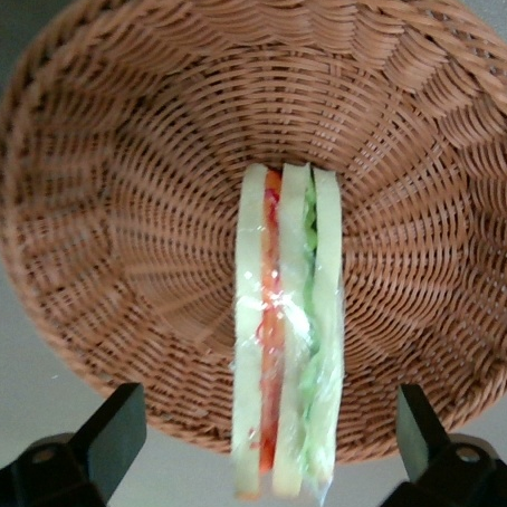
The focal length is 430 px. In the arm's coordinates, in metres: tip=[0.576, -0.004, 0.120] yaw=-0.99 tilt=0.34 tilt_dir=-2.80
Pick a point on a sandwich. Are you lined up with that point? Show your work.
Sandwich: at (284, 335)
Where the gripper would land: (285, 332)
Offset right in the picture ≈ -0.002 m
Offset up in the picture ≈ -0.003 m
Picture right, in the arm's axes = (cos(yaw), sin(yaw)) = (cos(-0.99), sin(-0.99)) = (0.549, -0.836)
Picture up, in the arm's axes = (-sin(yaw), cos(yaw)) = (0.836, 0.549)
Move = offset right * picture right + offset up * picture up = -0.002 * (0.549, -0.836) + (-0.003) * (0.836, 0.549) = (-0.004, 0.000) m
New position = tip + move = (0.576, -0.004) + (-0.004, 0.000) = (0.572, -0.004) m
Length of the move = sqrt((-0.004)^2 + 0.000^2) = 0.004 m
Lined up (within 0.02 m)? 0.004 < 0.02, so yes
